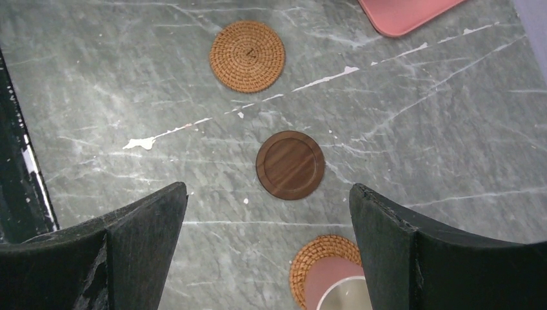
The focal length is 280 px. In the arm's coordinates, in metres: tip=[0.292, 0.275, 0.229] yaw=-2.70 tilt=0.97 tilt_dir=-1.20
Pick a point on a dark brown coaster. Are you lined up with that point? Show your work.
Dark brown coaster: pixel (289, 157)
Where the gripper would land if lowered vertically: (259, 185)
Error right in the image: about 0.040 m
Error up in the image: about 0.035 m
Image right, in the arm's axes = (cos(yaw), sin(yaw)) = (cos(-2.70), sin(-2.70)) = (-0.904, -0.427)
Image up, in the arm's axes = (-sin(yaw), cos(yaw)) = (0.427, -0.904)
Move = error right * image right + error up * image up = 0.040 * (-0.904, -0.427) + 0.035 * (0.427, -0.904) = (-0.021, -0.049) m
Goal = tip + move = (0.292, 0.275) + (-0.021, -0.049) = (0.271, 0.226) m
Distance to move = sqrt((-0.021)^2 + (-0.049)^2) = 0.053 m
Lined up (within 0.02 m)? 0.053 >= 0.02, so no
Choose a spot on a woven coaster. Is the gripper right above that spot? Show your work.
Woven coaster: pixel (248, 50)
Where the gripper would land if lowered vertically: (259, 185)
Error right in the image: about -0.016 m
Error up in the image: about 0.178 m
Image right, in the arm's axes = (cos(yaw), sin(yaw)) = (cos(-2.70), sin(-2.70)) = (-0.904, -0.427)
Image up, in the arm's axes = (-sin(yaw), cos(yaw)) = (0.427, -0.904)
Move = error right * image right + error up * image up = -0.016 * (-0.904, -0.427) + 0.178 * (0.427, -0.904) = (0.090, -0.154) m
Goal = tip + move = (0.292, 0.275) + (0.090, -0.154) = (0.382, 0.121) m
Distance to move = sqrt(0.090^2 + (-0.154)^2) = 0.178 m
Lined up (within 0.02 m)? 0.178 >= 0.02, so no
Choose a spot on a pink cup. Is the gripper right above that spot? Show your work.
Pink cup: pixel (335, 284)
Where the gripper would land if lowered vertically: (259, 185)
Error right in the image: about 0.068 m
Error up in the image: about -0.091 m
Image right, in the arm's axes = (cos(yaw), sin(yaw)) = (cos(-2.70), sin(-2.70)) = (-0.904, -0.427)
Image up, in the arm's axes = (-sin(yaw), cos(yaw)) = (0.427, -0.904)
Move = error right * image right + error up * image up = 0.068 * (-0.904, -0.427) + (-0.091) * (0.427, -0.904) = (-0.100, 0.053) m
Goal = tip + move = (0.292, 0.275) + (-0.100, 0.053) = (0.192, 0.328) m
Distance to move = sqrt((-0.100)^2 + 0.053^2) = 0.113 m
Lined up (within 0.02 m)? 0.113 >= 0.02, so no
